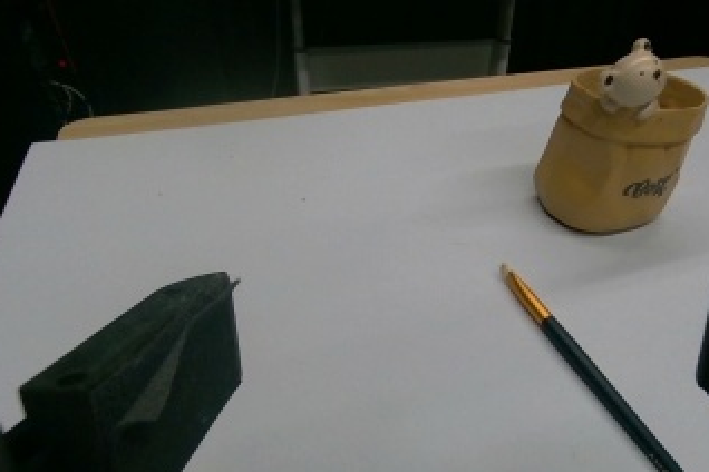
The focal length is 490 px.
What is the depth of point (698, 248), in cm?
28.6
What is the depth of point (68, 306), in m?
0.222
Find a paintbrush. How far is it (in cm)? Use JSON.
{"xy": [576, 359], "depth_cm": 21.1}
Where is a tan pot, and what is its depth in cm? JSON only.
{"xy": [607, 174], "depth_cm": 26.5}
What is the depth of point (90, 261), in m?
0.247
